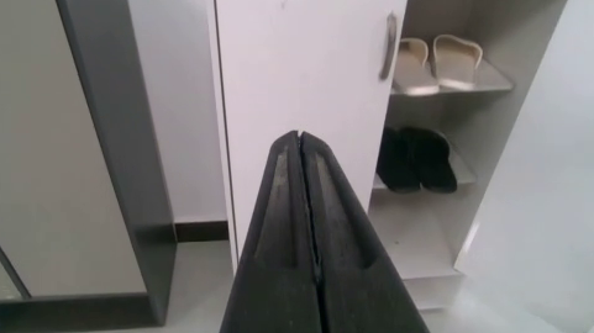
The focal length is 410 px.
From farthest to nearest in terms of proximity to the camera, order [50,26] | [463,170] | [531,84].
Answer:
1. [463,170]
2. [531,84]
3. [50,26]

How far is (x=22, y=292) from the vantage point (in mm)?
711

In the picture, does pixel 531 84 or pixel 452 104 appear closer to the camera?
pixel 531 84

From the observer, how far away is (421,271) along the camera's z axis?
0.809 meters

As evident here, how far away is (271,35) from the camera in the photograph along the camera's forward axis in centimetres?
48.1

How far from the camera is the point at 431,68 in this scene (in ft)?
2.196

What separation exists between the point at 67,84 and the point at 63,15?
87mm

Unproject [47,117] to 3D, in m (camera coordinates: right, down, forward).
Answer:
(-0.333, -0.065, 0.513)

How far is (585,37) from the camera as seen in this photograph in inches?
20.63

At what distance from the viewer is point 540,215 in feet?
2.172

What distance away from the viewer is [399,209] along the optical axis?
93.5cm

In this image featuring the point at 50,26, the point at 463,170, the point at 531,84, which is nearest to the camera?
the point at 50,26

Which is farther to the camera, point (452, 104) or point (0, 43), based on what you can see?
point (452, 104)

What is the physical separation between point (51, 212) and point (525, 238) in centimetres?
76.9

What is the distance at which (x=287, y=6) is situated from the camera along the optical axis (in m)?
0.464

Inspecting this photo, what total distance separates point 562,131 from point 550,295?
30.6 cm

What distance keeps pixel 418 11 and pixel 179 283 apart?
29.80 inches

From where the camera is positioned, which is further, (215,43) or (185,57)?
(185,57)

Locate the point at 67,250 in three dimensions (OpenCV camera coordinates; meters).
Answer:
(-0.391, 0.144, 0.659)

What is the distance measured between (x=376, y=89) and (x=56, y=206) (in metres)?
0.509

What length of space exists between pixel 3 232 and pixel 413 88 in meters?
0.683

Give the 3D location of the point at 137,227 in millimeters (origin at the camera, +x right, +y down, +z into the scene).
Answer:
(-277, 106, 683)

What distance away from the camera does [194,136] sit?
0.847 m
